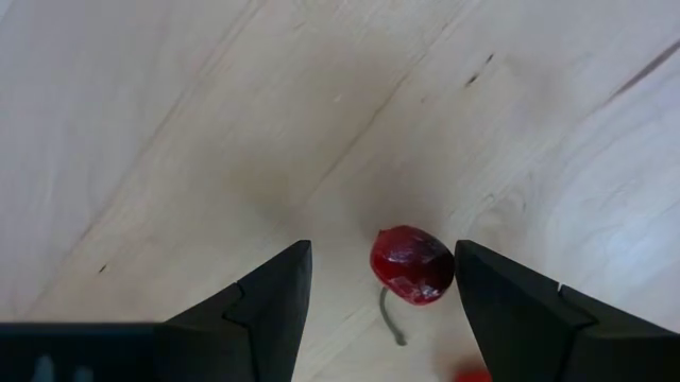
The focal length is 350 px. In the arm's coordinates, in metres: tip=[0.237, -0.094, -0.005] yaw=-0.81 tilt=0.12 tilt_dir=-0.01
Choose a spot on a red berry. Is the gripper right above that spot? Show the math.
Red berry: pixel (411, 259)
Spot straight below the gripper: (374, 254)
Error right in the picture ≈ 0.009 m
Error up in the picture ≈ 0.004 m
Picture right, in the arm's axes = (cos(yaw), sin(yaw)) = (cos(-0.81), sin(-0.81)) = (0.689, -0.724)
Picture up, in the arm's axes = (-sin(yaw), cos(yaw)) = (0.724, 0.689)
Move = error right × picture right + error up × picture up = 0.009 × (0.689, -0.724) + 0.004 × (0.724, 0.689) = (0.009, -0.004) m
New position = tip + move = (0.237, -0.094) + (0.009, -0.004) = (0.246, -0.098) m
Length of the move = √(0.009² + (-0.004)²) = 0.010 m
Lined up (within 0.02 m)? 0.010 < 0.02, so yes
